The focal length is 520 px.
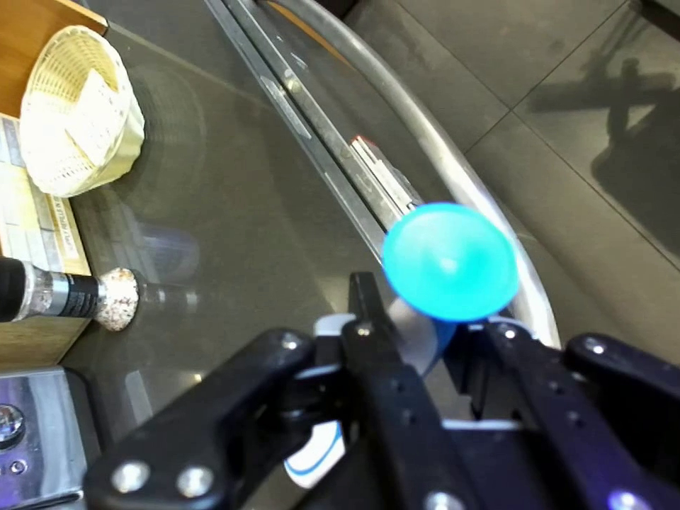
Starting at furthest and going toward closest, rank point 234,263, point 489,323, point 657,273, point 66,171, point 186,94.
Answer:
point 657,273 > point 66,171 > point 186,94 > point 234,263 > point 489,323

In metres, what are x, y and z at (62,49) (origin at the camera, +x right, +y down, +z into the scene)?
(-0.309, -0.229, 0.565)

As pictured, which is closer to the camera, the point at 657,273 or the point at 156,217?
the point at 156,217

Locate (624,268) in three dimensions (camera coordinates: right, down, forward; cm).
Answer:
(54.8, 2.7, 103.4)

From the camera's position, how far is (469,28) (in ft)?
4.267

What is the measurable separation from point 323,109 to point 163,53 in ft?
0.649

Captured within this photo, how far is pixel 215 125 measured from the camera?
1.472ft

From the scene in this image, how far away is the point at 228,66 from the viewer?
0.450m

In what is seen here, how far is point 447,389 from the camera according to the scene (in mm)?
291

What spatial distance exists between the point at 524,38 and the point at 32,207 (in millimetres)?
1109

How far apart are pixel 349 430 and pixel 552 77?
1231 millimetres

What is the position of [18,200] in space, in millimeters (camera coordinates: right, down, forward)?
(-338, -58, 531)

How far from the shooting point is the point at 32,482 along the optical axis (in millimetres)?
392

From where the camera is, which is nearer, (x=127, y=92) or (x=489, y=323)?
(x=489, y=323)

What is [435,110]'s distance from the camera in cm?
131.8

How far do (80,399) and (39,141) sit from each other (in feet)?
0.977

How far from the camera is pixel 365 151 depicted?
1.356ft

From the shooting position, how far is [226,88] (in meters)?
0.447

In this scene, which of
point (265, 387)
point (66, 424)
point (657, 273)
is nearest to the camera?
point (265, 387)

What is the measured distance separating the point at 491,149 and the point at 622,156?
269 mm

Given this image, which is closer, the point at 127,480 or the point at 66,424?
the point at 127,480

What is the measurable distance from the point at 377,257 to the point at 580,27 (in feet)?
3.529

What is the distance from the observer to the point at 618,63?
43.15 inches
